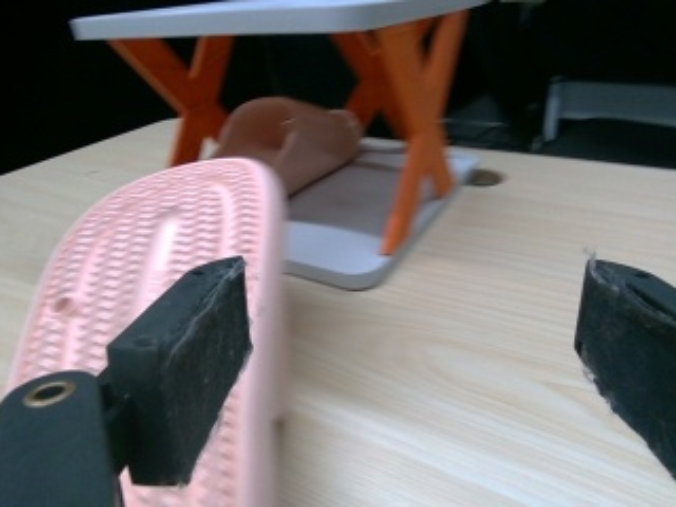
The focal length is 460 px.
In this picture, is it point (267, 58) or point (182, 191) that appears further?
point (267, 58)

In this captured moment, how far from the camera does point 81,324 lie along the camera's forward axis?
0.194 m

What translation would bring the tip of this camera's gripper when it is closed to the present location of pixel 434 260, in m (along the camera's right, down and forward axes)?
(0.056, -0.001, 0.230)

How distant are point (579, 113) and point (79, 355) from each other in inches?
77.31

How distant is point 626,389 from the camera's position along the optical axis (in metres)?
0.079

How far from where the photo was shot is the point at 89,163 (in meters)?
0.610

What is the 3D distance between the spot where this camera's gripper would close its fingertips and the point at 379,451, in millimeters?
130

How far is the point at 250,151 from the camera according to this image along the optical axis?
465 millimetres

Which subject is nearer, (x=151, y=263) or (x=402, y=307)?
(x=151, y=263)

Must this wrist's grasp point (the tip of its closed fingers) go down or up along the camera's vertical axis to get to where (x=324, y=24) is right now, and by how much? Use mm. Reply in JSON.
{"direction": "up", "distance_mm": 123}

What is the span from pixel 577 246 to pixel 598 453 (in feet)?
0.608

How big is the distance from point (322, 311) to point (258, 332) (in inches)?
5.03

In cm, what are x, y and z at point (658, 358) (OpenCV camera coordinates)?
(5.2, 1.7, 7.0)

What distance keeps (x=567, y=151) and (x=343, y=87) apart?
0.946m

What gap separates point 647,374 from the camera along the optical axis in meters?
0.073

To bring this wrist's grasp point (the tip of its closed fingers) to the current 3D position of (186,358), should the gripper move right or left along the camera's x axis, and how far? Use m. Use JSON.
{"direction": "left", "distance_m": 0.040}

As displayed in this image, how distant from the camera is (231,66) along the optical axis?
165.2 centimetres

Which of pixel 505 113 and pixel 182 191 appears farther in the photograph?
pixel 505 113

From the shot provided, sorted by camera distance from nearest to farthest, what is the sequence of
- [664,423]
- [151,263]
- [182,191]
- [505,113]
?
[664,423]
[151,263]
[182,191]
[505,113]

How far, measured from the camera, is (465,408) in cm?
22.4

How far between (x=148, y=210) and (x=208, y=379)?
16.3 cm

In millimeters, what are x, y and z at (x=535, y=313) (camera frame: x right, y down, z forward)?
(124, 38, 279)

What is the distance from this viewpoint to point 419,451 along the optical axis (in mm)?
207

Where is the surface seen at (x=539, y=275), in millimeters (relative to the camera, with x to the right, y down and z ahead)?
(141, 16, 311)

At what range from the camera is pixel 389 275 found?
1.079ft

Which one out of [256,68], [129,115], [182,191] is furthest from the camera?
[256,68]

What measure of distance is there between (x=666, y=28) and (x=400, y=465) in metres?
0.959
